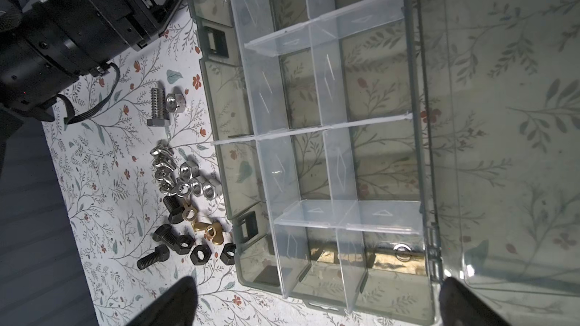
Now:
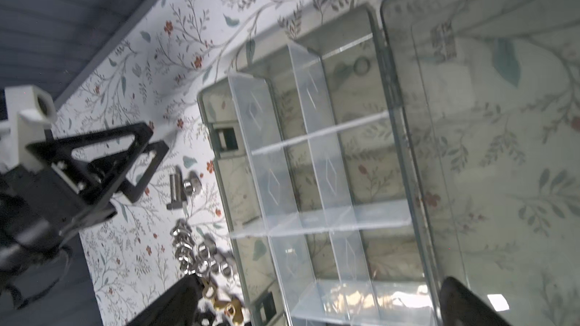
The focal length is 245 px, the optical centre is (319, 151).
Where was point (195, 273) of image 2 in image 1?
[176, 194]
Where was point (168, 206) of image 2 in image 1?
[149, 123]
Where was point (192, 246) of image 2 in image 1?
[173, 168]
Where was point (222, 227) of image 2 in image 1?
[206, 148]
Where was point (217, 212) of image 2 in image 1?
[202, 131]
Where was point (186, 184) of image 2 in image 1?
[169, 99]
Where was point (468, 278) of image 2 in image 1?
[458, 196]
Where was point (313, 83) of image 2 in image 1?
out of view
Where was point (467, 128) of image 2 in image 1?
[481, 35]
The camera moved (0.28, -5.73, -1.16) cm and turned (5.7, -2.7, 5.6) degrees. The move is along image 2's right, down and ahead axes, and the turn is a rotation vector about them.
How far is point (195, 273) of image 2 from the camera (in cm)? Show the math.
Match in image 1: (176, 194)
Lens distortion: small, but non-square pixels can throw off triangulation
Depth ≈ 36.5 cm
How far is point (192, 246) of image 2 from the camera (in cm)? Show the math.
Match in image 1: (173, 168)
Lens distortion: small, but non-square pixels can throw off triangulation
Depth ≈ 37.5 cm
